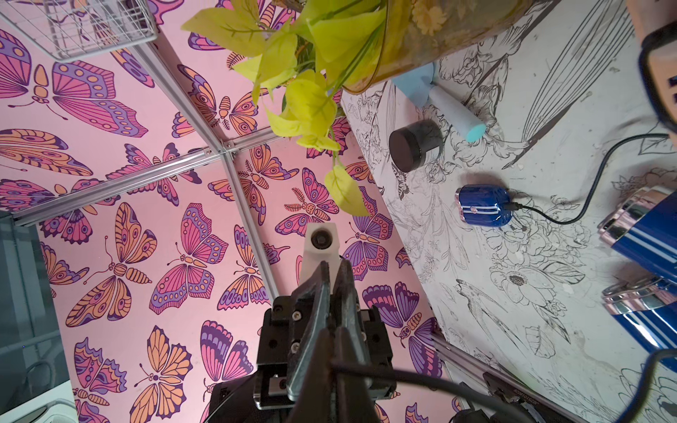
How far is the black jar at pixel (413, 146) displaced sideways from the gripper fingers? No need to be exact. Answer: 124 mm to the right, more or less.
Along the direction of approach, how far does the black jar at pixel (413, 146) lie ahead of the tips? No need to be exact. Answer: Approx. 310 mm.
